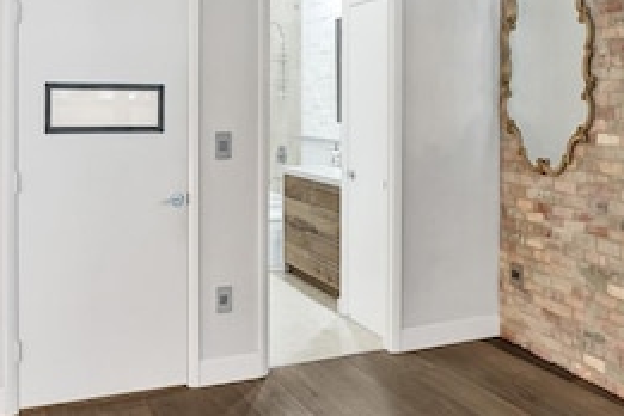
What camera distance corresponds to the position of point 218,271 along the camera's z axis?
404cm

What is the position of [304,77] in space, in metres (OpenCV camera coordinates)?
(-0.06, -1.27, 7.07)

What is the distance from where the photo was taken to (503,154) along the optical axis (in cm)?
464

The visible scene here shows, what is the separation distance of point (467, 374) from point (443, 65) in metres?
1.79

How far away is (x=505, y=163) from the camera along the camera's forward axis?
4.62 metres

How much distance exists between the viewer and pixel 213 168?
396cm

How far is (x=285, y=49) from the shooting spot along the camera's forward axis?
24.2 feet

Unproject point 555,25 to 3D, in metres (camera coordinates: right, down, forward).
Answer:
(1.39, -1.04, 4.05)

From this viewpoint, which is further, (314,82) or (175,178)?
(314,82)

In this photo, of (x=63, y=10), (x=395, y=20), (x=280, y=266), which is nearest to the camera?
(x=63, y=10)

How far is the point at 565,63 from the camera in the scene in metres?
3.98

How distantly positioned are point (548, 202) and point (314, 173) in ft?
7.05

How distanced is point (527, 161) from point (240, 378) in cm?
205

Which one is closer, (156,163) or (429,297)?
(156,163)

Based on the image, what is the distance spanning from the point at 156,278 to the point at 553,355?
7.40ft

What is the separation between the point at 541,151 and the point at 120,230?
237cm

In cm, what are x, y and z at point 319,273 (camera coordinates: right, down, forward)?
(7, 48, 586)

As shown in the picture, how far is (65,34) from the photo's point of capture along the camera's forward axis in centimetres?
362

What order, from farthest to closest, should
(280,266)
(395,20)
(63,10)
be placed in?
(280,266) → (395,20) → (63,10)

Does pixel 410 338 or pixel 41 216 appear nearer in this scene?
pixel 41 216

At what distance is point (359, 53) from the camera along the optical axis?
186 inches

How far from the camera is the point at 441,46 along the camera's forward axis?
4429 mm

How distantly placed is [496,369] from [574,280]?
0.67 m
